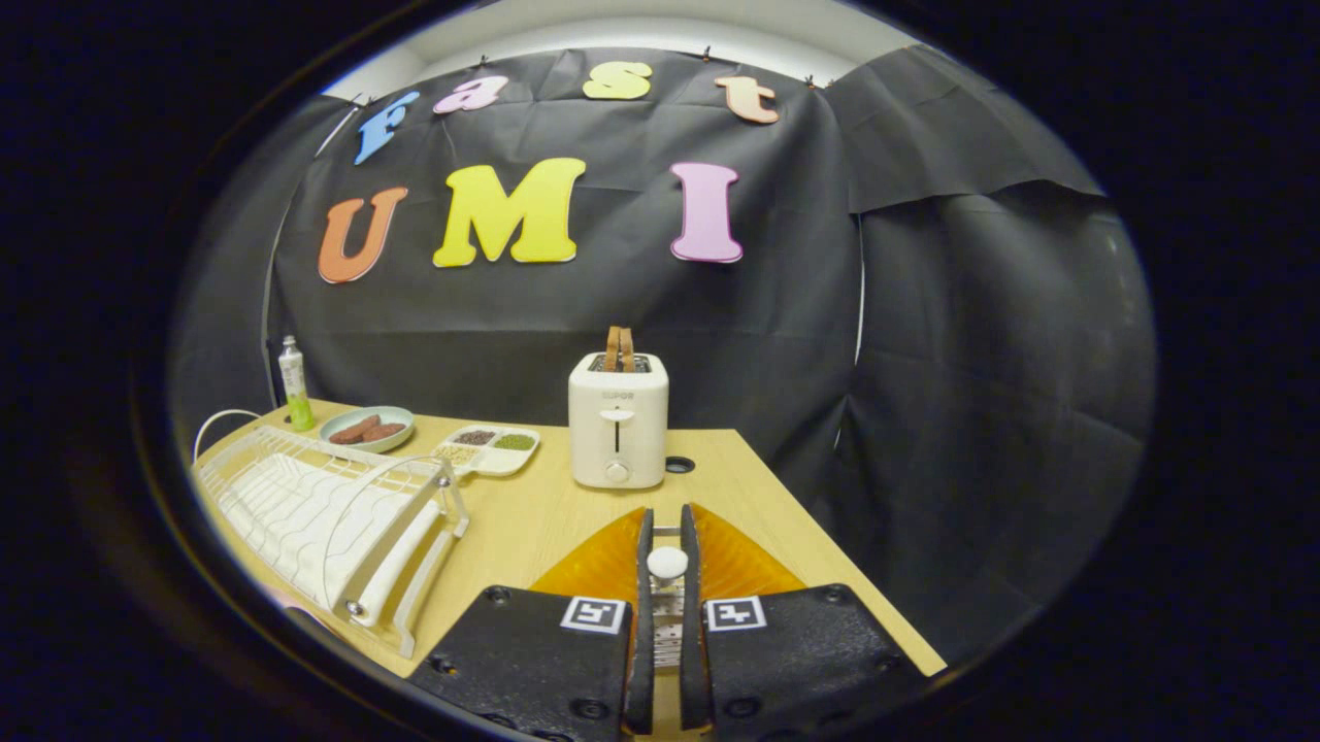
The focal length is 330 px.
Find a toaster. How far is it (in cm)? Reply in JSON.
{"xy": [616, 400], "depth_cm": 36.2}
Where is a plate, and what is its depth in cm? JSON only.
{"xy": [392, 413], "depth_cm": 51.1}
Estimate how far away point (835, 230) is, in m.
0.724
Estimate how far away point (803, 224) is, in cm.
71.2
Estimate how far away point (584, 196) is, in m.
0.616
